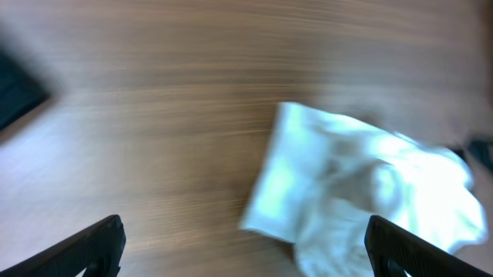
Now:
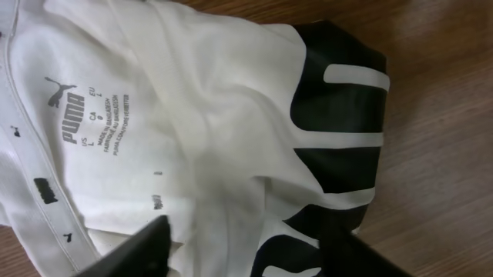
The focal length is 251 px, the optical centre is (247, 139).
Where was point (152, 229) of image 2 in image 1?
on the gripper
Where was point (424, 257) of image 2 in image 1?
out of view
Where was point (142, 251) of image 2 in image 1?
on the gripper
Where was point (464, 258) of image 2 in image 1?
out of view
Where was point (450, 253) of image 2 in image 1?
out of view
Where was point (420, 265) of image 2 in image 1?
out of view
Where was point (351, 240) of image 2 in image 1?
on the gripper
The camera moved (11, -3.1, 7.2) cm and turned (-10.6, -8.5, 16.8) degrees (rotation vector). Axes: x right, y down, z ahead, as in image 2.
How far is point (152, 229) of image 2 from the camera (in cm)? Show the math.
Same point in image 1: it moves with the camera, so can't triangulate
Depth ≈ 7.9 cm
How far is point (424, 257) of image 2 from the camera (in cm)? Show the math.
Same point in image 1: out of view, so can't triangulate
Depth ≈ 23.0 cm
